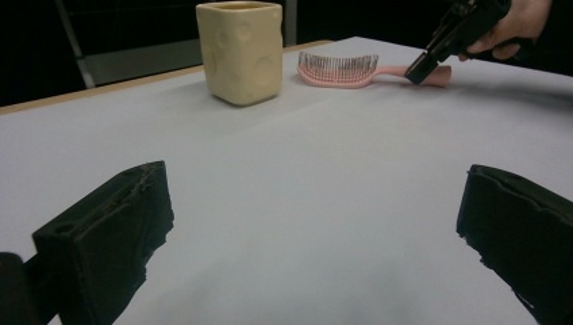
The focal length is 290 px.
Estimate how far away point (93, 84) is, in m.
1.504
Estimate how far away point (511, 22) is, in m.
0.345
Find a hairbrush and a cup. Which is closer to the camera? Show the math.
Hairbrush: at (338, 68), depth ≈ 42.6 cm
Cup: at (241, 52), depth ≈ 32.6 cm
Comparison: 32.6 < 42.6
Closer to the camera: cup
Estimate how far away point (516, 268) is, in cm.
7.1
